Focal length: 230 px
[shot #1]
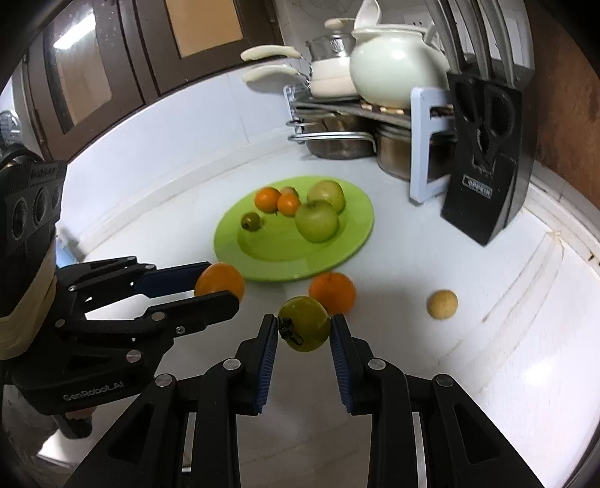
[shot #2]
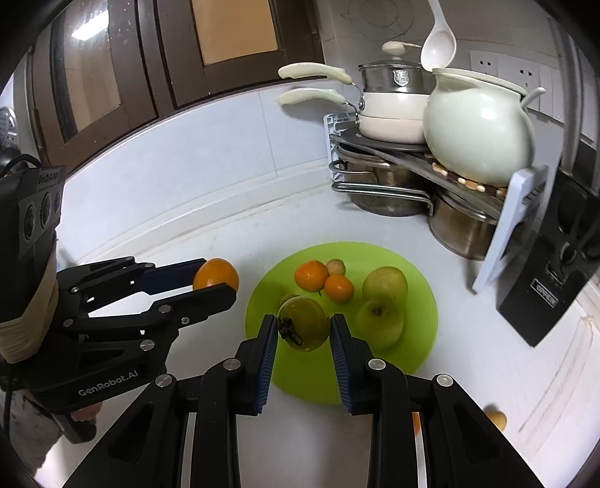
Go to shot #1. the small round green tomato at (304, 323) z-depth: 0.11 m
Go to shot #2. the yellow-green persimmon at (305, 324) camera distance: 0.11 m
